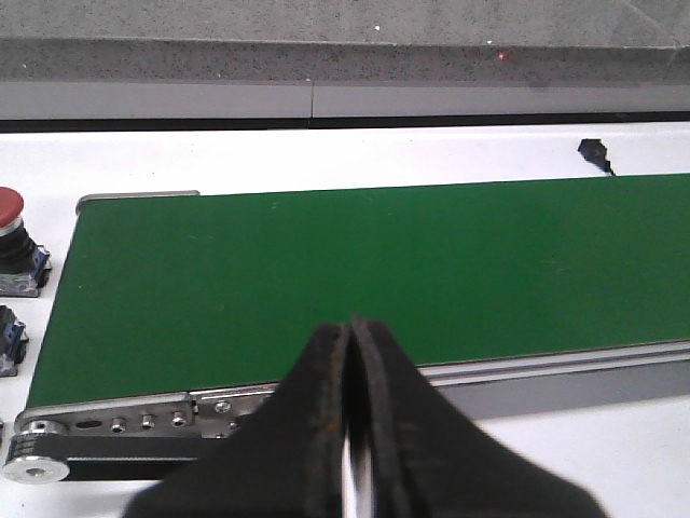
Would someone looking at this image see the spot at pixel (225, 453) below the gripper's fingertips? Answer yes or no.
yes

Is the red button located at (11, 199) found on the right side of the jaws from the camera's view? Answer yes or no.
no

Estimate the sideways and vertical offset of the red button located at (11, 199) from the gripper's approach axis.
21.3 centimeters left, then 2.7 centimeters down

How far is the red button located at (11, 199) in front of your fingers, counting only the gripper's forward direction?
approximately 23.9 centimeters

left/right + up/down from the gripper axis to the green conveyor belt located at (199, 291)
8.3 centimeters left, then 6.9 centimeters down

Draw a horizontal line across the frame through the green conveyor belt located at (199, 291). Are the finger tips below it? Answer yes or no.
yes

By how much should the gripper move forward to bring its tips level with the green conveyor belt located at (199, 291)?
approximately 18.7 centimeters

